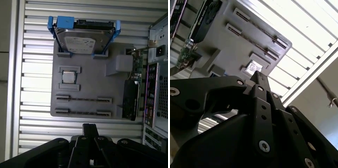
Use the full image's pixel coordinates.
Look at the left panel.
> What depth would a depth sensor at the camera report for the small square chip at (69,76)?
The camera is 36.1cm from the small square chip at (69,76).
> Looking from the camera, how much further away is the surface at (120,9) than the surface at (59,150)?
The surface at (120,9) is 28.3cm farther back.
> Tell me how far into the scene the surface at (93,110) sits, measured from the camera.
37.1cm from the camera.
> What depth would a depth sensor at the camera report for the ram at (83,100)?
Around 36.9cm.
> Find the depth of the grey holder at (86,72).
37.1cm or so.
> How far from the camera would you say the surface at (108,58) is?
37.4cm, roughly.
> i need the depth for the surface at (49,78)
About 37.3cm.
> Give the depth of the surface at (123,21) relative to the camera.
Estimated at 38.3cm.
